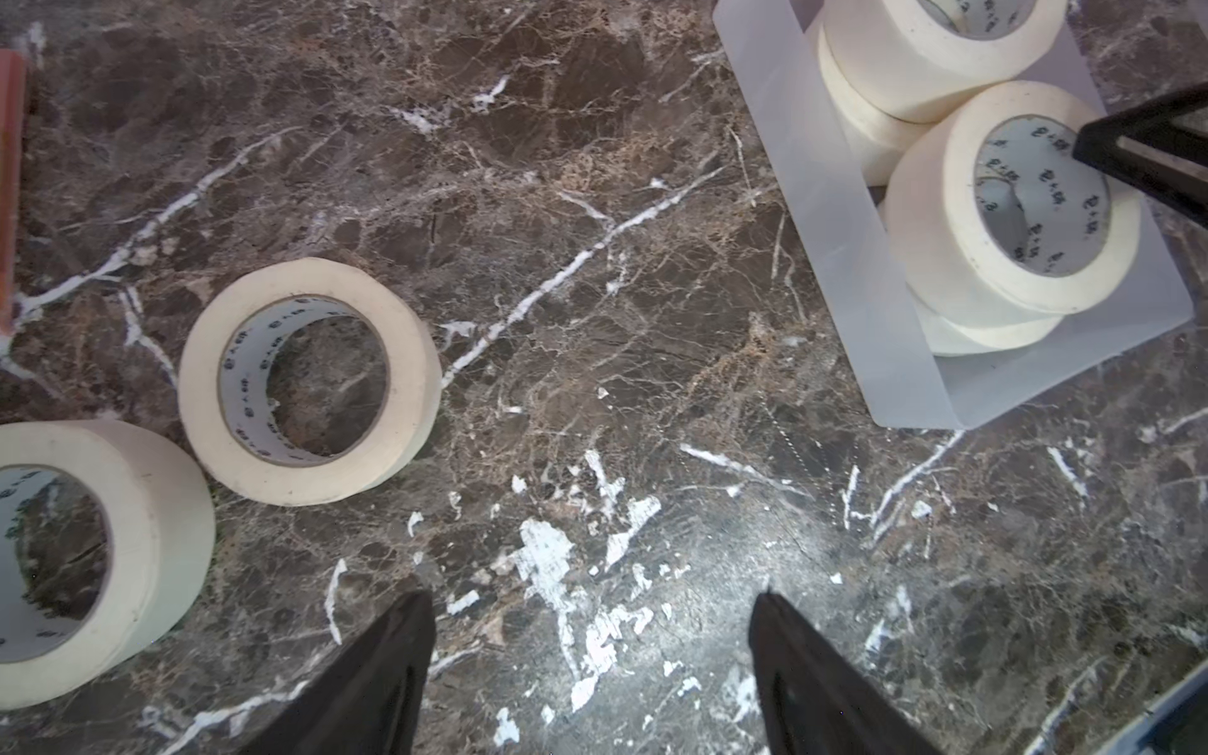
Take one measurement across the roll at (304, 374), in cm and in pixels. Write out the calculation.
True span ≈ 11.2 cm
Endpoints: (269, 267), (345, 496)
Span in the image = √((345 − 269)² + (496 − 267)²) = 241 px
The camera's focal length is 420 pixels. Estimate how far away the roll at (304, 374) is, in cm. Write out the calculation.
Distance = focal length × true span / span in the image = 420 × 11.2 / 241 = 19.5 cm
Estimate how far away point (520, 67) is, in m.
0.270
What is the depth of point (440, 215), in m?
0.255
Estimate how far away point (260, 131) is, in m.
0.247
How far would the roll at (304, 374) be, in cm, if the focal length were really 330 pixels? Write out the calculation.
Distance = focal length × true span / span in the image = 330 × 11.2 / 241 = 15.3 cm
